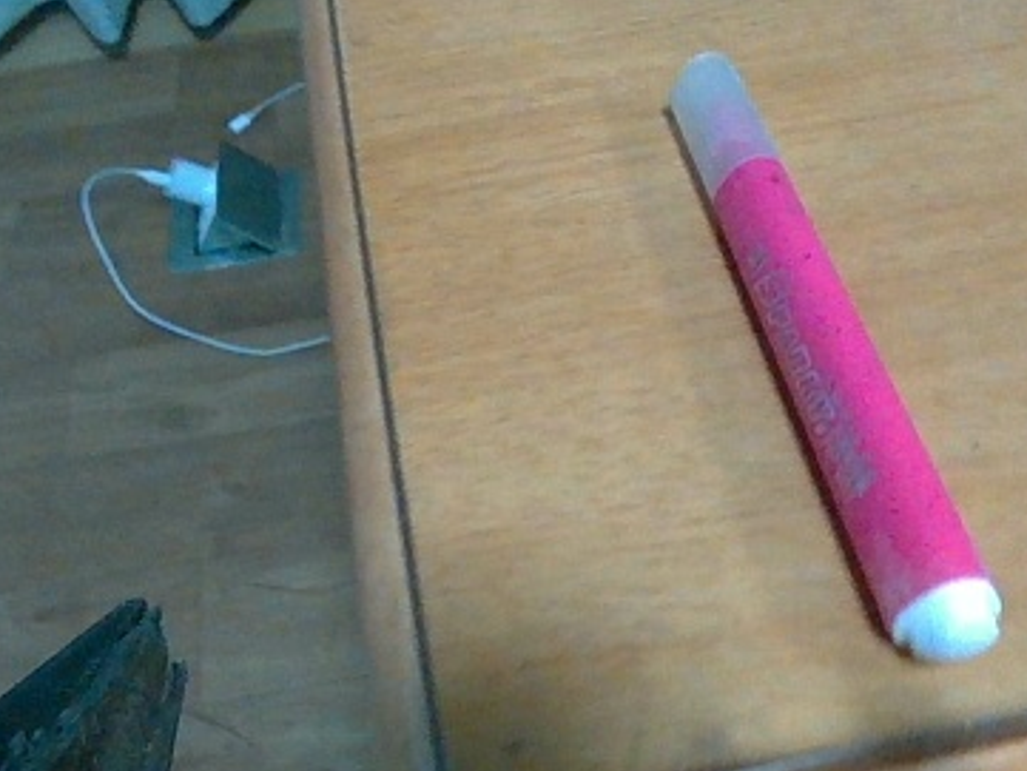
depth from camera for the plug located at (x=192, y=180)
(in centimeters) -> Close to 101.4cm.
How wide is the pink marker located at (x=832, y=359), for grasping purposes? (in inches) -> About 0.6in.
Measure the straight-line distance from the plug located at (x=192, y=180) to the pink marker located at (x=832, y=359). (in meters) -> Just about 0.921m.
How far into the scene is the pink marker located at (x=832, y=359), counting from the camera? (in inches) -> 7.2in or so.
